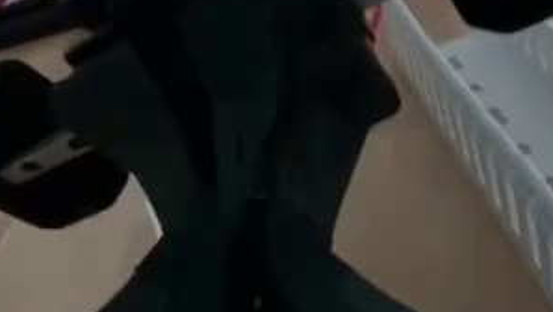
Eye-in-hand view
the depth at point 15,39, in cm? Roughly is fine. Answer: 56 cm
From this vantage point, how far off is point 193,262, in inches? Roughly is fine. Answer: 3 in
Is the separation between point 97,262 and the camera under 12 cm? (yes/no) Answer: No
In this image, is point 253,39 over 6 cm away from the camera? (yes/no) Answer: Yes
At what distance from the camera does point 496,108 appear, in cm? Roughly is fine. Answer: 30 cm
